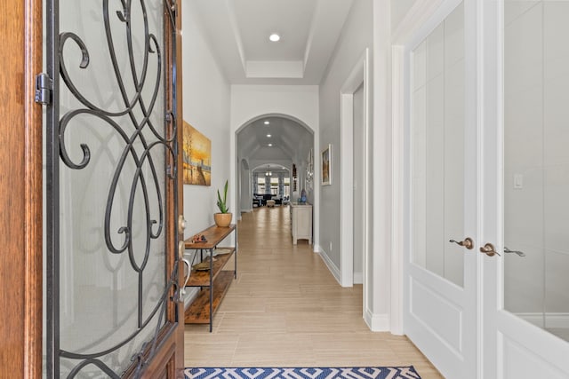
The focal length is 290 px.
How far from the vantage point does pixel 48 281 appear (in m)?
0.61

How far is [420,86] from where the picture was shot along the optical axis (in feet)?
6.83

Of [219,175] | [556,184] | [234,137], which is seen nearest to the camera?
[556,184]

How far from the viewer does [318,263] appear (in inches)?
184

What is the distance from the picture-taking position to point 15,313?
1.75ft

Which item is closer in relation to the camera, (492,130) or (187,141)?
(492,130)

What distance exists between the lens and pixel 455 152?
5.59ft

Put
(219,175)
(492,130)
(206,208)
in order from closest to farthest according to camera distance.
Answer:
(492,130)
(206,208)
(219,175)

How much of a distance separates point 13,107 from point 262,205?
2248 centimetres

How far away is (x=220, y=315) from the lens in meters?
2.76

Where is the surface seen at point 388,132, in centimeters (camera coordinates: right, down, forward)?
(84, -46, 238)

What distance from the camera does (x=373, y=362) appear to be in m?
2.01

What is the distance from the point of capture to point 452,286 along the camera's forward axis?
5.54 ft

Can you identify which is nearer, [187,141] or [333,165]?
[187,141]

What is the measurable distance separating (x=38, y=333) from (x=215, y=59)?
4.22 metres

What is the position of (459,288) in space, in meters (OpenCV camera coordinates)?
(0.97, 0.55, 1.63)

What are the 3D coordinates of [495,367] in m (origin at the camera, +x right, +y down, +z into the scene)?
(0.97, 0.82, 1.36)

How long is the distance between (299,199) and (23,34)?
7.38 m

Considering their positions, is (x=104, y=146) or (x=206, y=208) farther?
(x=206, y=208)

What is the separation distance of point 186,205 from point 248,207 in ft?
44.5

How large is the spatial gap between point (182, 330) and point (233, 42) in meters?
3.61

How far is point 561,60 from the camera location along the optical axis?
109 cm

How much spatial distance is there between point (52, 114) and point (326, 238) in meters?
4.39
